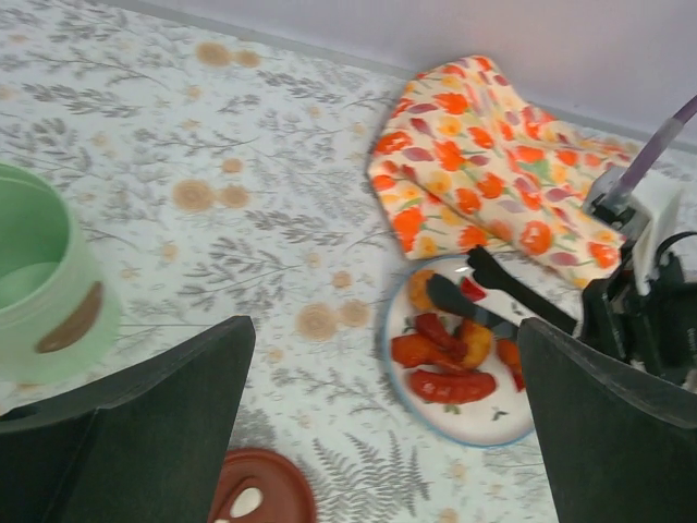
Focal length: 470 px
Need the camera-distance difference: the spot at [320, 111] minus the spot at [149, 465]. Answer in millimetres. 499 mm
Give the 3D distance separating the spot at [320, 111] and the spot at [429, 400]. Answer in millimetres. 369 mm
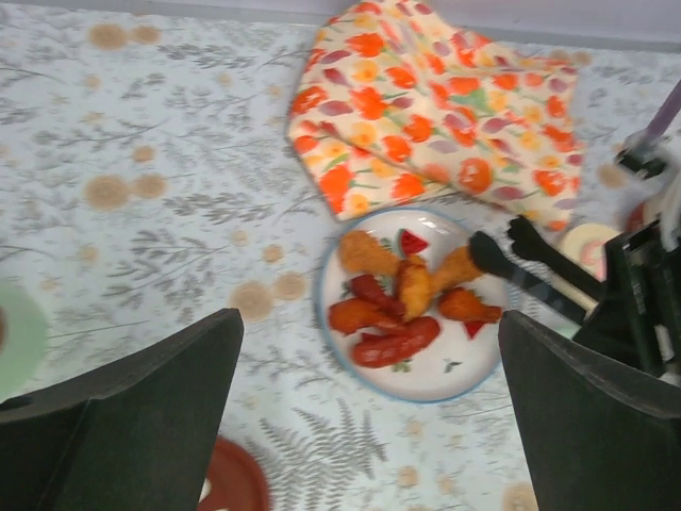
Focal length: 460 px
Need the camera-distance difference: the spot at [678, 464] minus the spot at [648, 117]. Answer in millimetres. -590 mm
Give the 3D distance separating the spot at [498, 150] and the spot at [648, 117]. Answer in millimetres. 319 mm
